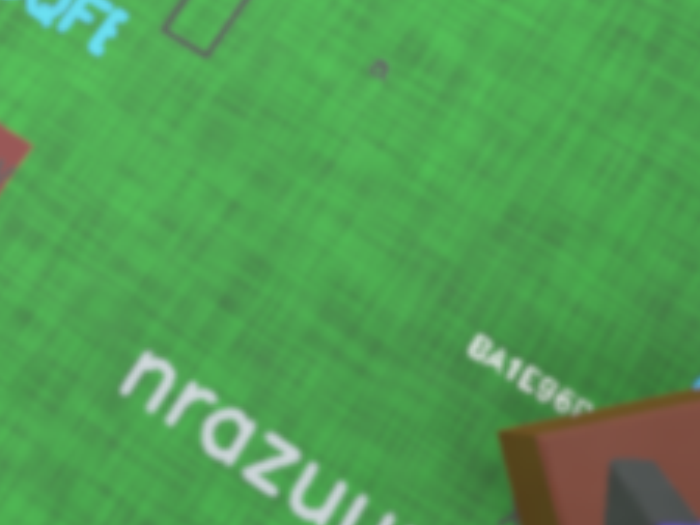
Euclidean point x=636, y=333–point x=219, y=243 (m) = 0.111
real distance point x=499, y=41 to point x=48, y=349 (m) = 0.148
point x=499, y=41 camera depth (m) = 0.277
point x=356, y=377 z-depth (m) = 0.261
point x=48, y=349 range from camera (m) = 0.254
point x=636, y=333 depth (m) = 0.269
